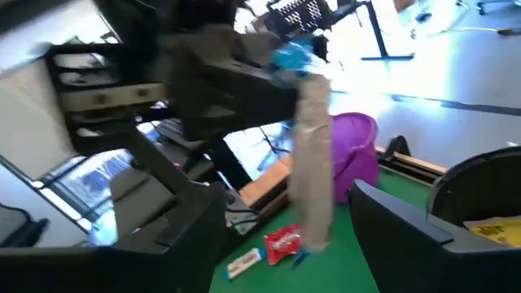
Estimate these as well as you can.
What is the distance that the fingertips are from the purple bucket at column 353, row 155?
It's 34.5 cm.
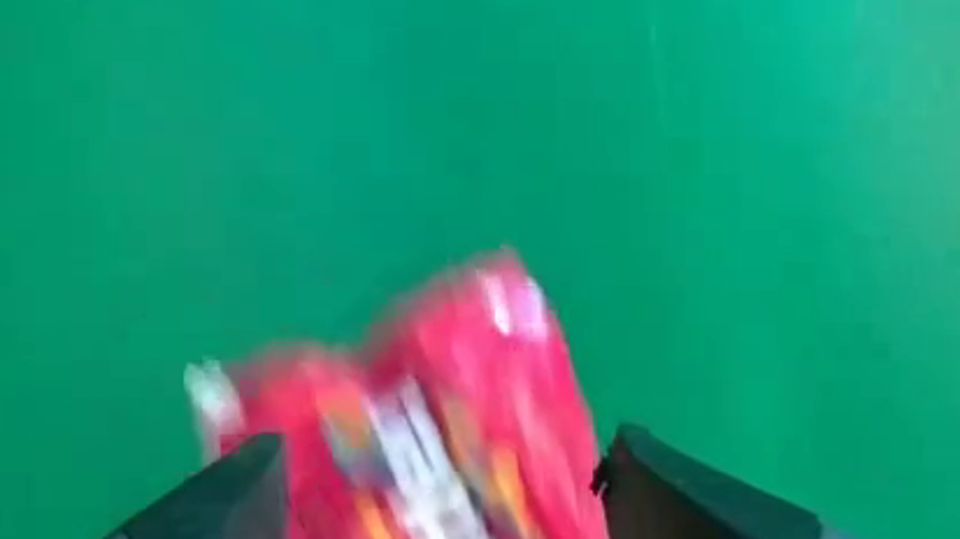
What is the distance that the fingertips are from the red packet at column 426, row 505?
It's 3.2 cm.
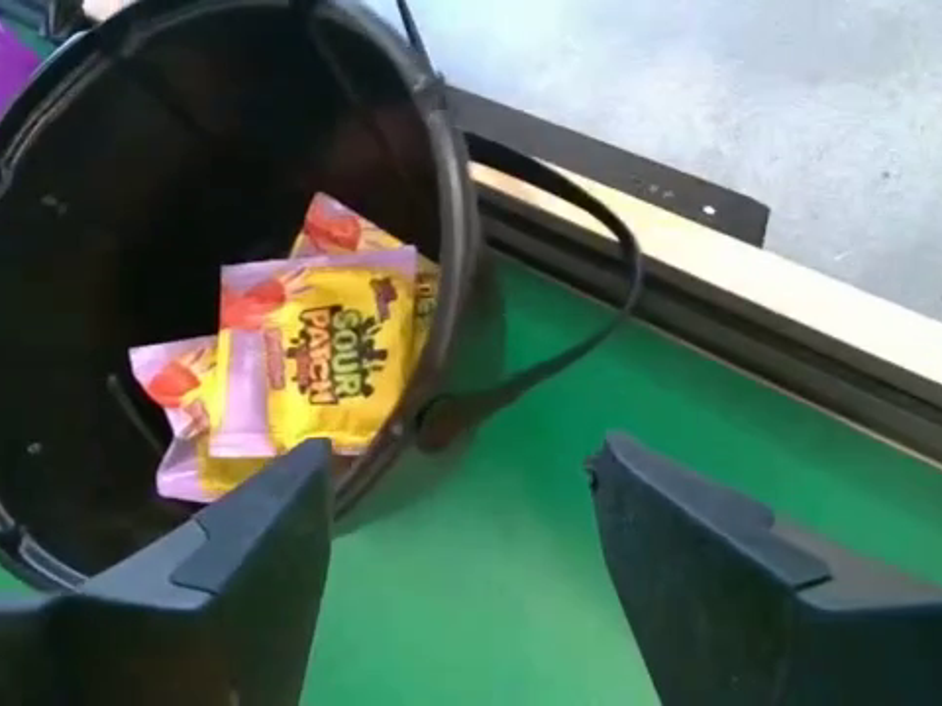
What is the distance that the fingertips are from the yellow Sour Patch packet at column 311, row 363?
It's 14.6 cm.
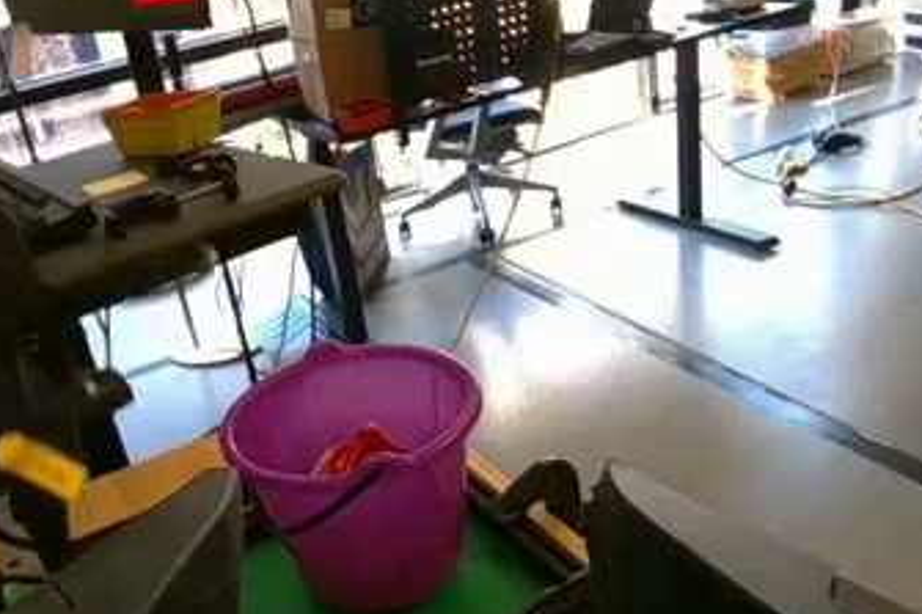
What is the distance that the fingertips are from the purple bucket at column 353, row 474?
It's 39.0 cm.
